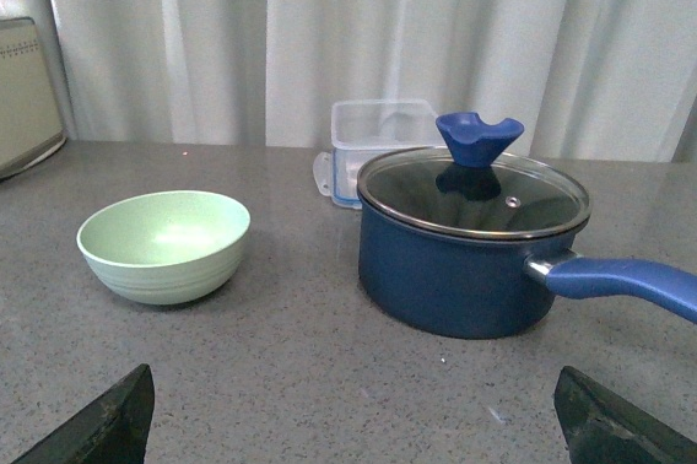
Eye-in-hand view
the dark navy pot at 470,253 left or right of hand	Right.
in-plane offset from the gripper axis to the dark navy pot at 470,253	Right: 94 mm, then down: 74 mm.
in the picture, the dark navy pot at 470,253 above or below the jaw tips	Above.
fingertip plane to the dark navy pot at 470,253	192 mm.
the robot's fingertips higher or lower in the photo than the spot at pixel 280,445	Higher.
